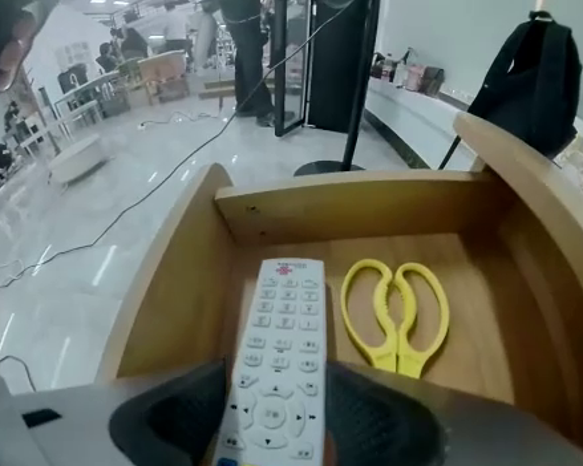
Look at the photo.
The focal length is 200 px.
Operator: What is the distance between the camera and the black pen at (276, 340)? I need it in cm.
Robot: I can't see the black pen here.
